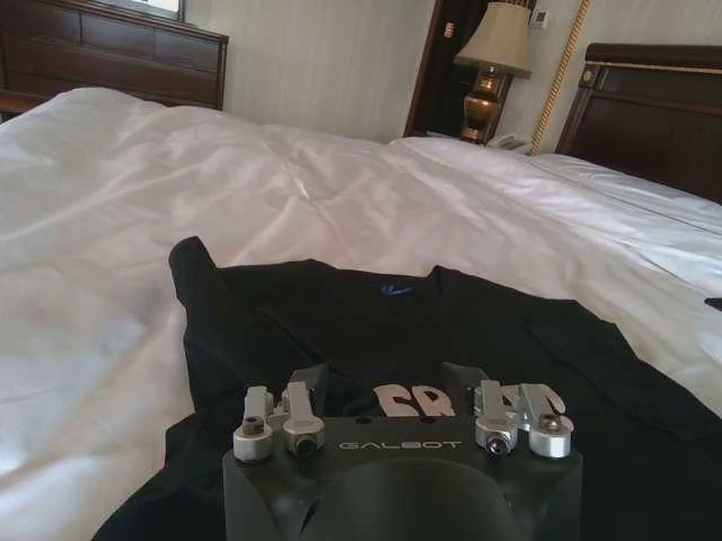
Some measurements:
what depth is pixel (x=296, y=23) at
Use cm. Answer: Pixel (x=296, y=23) is at a depth of 316.0 centimetres.
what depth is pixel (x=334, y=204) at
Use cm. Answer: Pixel (x=334, y=204) is at a depth of 74.4 centimetres.
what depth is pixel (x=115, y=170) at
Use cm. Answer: Pixel (x=115, y=170) is at a depth of 68.0 centimetres.
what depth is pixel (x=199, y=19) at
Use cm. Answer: Pixel (x=199, y=19) is at a depth of 293.7 centimetres.
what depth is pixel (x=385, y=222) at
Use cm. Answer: Pixel (x=385, y=222) is at a depth of 71.3 centimetres.
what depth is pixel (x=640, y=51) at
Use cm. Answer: Pixel (x=640, y=51) is at a depth of 189.6 centimetres.
